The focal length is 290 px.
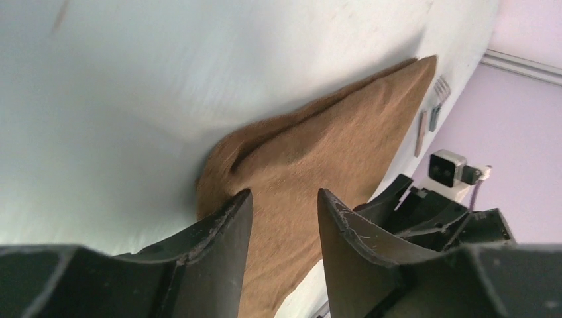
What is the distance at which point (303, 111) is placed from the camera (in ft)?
0.505

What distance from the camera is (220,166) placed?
0.396 feet

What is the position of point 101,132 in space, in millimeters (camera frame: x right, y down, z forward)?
(-51, -8, 79)

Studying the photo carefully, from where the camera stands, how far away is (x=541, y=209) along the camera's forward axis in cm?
65.2

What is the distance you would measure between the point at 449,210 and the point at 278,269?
0.778ft

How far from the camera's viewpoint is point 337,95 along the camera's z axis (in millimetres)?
174

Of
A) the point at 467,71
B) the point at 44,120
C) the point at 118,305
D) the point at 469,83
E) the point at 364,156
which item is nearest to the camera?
the point at 118,305

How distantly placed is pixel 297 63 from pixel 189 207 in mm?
81

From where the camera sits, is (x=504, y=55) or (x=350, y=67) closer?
(x=350, y=67)

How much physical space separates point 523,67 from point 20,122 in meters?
0.890

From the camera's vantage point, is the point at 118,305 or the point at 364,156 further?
the point at 364,156

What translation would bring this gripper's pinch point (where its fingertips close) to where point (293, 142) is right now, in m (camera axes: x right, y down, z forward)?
(0.008, -0.027, 0.004)

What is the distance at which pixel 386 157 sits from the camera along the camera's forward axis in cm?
29.4

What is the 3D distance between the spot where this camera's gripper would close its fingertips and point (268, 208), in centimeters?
2.7

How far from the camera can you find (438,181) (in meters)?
0.401

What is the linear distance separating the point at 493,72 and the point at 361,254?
0.852 metres

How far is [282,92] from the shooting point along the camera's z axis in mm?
135

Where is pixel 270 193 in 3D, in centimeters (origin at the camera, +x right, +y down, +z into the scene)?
(-0.7, 1.9, 16.5)

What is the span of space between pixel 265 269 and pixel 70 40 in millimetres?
196

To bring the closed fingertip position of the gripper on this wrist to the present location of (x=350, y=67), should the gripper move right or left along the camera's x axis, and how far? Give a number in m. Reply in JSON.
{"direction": "right", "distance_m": 0.044}

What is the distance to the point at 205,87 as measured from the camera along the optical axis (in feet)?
0.324

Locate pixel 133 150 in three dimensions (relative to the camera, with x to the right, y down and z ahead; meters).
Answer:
(-0.047, -0.003, 0.090)

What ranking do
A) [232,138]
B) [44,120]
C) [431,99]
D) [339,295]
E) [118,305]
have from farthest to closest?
[431,99] > [232,138] > [339,295] > [44,120] > [118,305]

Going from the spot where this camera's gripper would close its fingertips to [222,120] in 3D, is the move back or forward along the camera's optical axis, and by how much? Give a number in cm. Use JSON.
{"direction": "back", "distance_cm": 3.7}

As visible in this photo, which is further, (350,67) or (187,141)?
(350,67)

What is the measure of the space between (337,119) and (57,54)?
140mm

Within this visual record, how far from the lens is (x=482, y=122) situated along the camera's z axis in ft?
2.345
